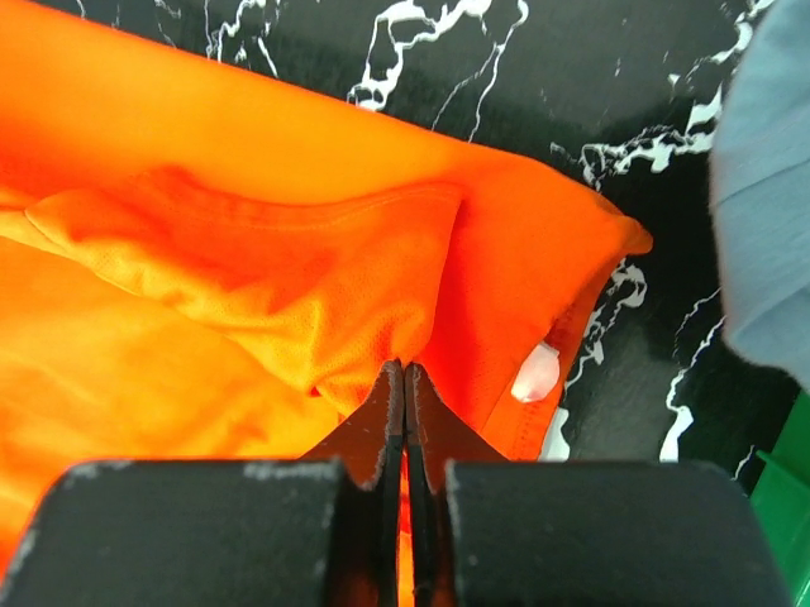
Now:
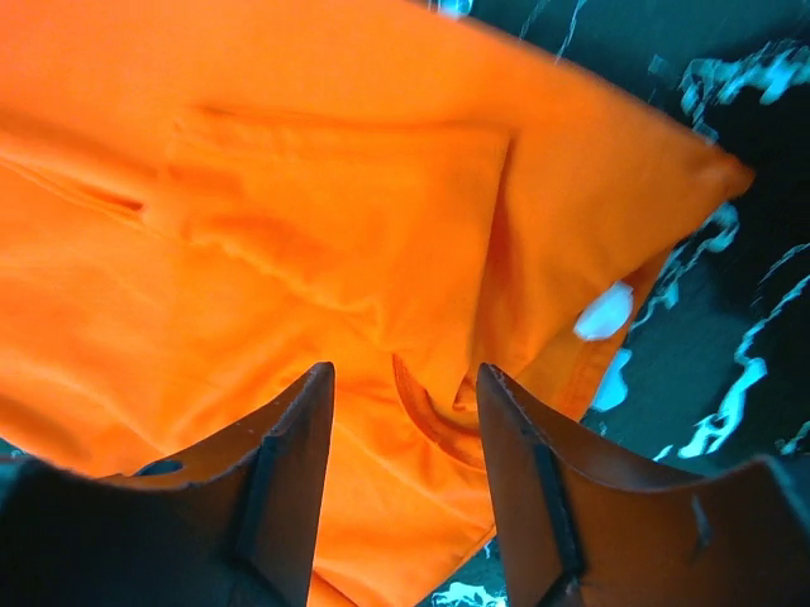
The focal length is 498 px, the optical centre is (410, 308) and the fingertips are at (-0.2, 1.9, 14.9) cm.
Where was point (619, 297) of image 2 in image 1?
[548, 359]
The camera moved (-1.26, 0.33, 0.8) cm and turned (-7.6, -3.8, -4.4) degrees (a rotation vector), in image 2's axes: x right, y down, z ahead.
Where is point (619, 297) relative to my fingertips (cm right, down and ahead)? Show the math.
Same point in image 1: (548, 359)
Lens distortion: small
Without the rotation = (548, 359) rotated by (7.6, 3.8, 4.4) degrees = (581, 305)
Disparity in x = 581 - 619 = -38 px
Pixels from centre = 581 - 410 = 171 px
Depth = (focal length * move right - pixels from centre * move ahead) / disparity = (498 * (-1.26) - 171 * 0.8) / (-38) = (-627.48 - 136.8) / (-38) = -764.28 / (-38) = 20.1 cm
Right of the camera = (x - centre x) * depth / focal length = (619 - 410) * 20.1 / 498 = 8.4 cm
Down from the camera = (y - centre y) * depth / focal length = (297 - 308) * 20.1 / 498 = -0.4 cm
Offset = (right, down, depth) - fingertips = (8.4, -0.4, 20.1) - (-0.2, 1.9, 14.9) = (8.6, -2.3, 5.2) cm
If I closed now, would that point be between the fingertips? no
